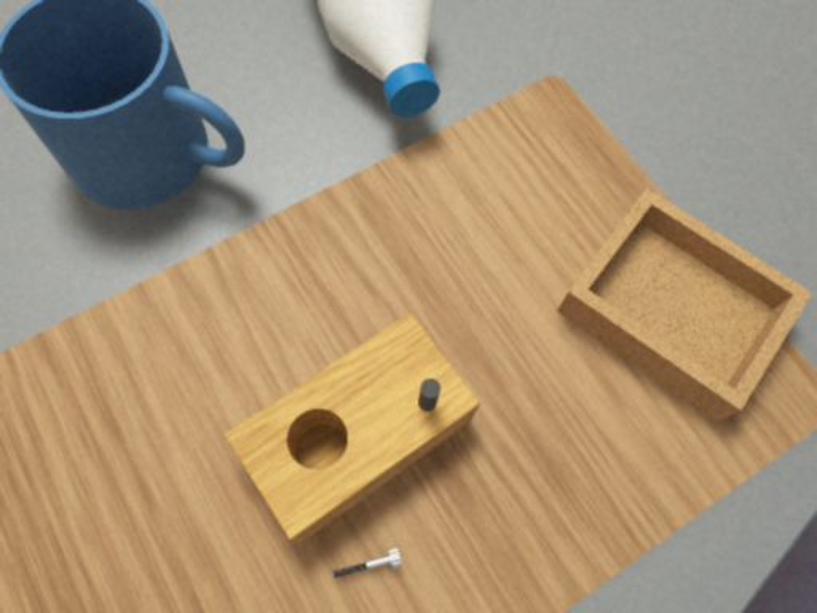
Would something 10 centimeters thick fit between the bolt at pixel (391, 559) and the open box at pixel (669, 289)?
yes

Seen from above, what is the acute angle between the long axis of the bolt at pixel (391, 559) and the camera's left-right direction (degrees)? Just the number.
14

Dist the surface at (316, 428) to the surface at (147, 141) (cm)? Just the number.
17

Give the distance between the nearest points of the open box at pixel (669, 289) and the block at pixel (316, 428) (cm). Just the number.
7

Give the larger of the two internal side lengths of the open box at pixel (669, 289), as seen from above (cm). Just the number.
9

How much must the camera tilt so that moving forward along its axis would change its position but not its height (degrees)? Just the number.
68

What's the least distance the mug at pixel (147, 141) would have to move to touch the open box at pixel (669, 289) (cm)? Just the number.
18

